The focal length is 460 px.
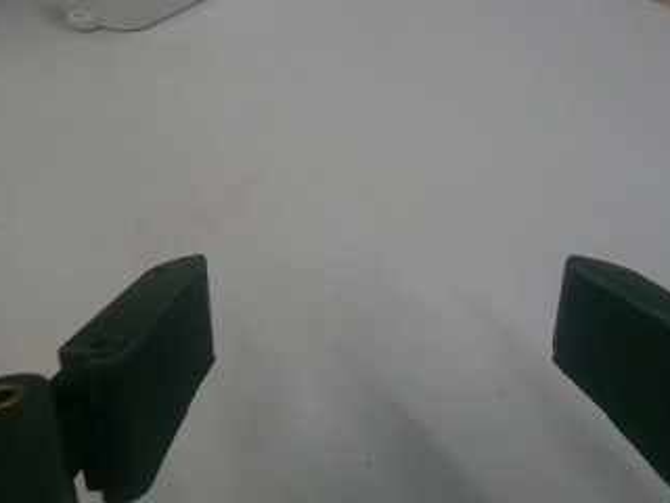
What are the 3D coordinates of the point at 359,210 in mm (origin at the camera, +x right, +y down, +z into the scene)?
(10, -17, 189)

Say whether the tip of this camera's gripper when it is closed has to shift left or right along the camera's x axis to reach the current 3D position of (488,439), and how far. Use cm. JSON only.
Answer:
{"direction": "right", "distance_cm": 3.5}

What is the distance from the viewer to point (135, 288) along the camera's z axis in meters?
0.079

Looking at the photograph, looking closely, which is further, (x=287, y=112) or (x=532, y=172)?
(x=287, y=112)

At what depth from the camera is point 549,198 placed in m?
0.199

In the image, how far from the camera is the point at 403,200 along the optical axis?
194 millimetres

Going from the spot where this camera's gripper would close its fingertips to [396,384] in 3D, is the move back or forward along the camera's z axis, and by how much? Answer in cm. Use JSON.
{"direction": "forward", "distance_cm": 2.4}

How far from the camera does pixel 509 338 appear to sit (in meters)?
0.149

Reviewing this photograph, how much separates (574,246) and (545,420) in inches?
3.09

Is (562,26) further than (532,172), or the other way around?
(562,26)

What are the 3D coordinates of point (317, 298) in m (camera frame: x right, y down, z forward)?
(-0.006, 0.016, 0.157)

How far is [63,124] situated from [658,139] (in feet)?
0.990

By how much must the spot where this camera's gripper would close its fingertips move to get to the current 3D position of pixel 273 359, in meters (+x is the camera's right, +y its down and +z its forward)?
(-0.027, 0.025, 0.028)

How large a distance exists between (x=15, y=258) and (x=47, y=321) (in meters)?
0.035

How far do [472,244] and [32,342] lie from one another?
156 mm

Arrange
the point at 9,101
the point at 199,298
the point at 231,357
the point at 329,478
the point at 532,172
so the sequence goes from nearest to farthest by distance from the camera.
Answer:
the point at 199,298
the point at 329,478
the point at 231,357
the point at 532,172
the point at 9,101

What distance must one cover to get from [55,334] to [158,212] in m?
0.061

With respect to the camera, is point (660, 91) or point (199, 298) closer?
point (199, 298)

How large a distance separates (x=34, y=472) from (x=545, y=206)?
19.7 cm

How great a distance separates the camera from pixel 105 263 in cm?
16.4

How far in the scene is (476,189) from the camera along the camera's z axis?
201mm

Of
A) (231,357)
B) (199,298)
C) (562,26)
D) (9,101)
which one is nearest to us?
(199,298)

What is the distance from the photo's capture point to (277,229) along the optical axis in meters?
0.179

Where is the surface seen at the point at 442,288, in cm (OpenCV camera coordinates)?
(3.8, 1.3, 16.2)

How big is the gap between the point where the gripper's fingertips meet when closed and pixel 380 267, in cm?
5.7

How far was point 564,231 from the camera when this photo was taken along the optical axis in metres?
0.185

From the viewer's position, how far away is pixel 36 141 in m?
0.211
